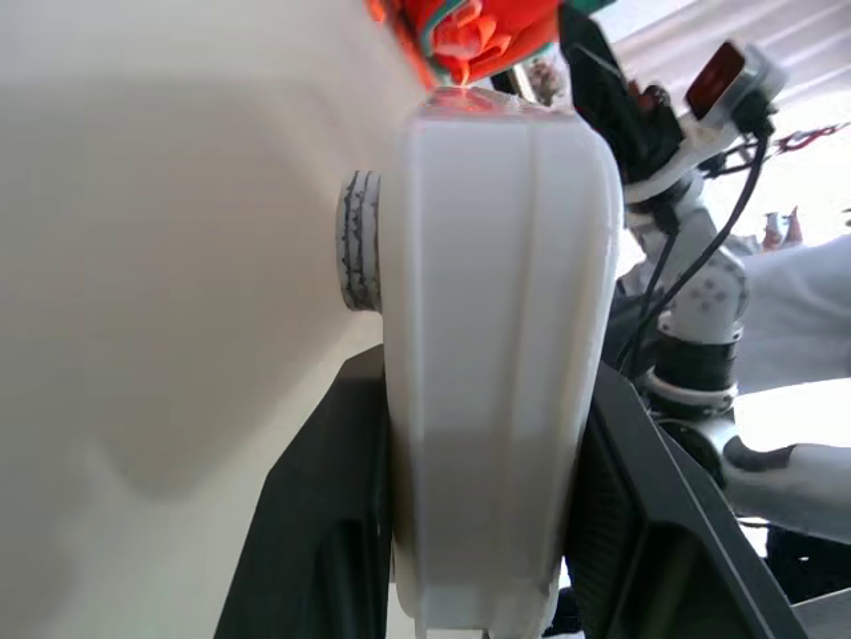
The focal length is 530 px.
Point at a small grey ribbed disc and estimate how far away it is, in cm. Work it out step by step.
Position in the image: (357, 240)
Edge pixels: (357, 171), (359, 310)
Apparent size = √((359 - 357)² + (310 - 171)²) = 139 px
Real size ≈ 1.8 cm
Distance from the camera = focal length × real size / apparent size = 530 × 1.8 / 139 = 6.9 cm
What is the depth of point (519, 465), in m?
0.06
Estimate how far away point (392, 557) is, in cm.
7.2
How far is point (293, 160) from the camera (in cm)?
22.1
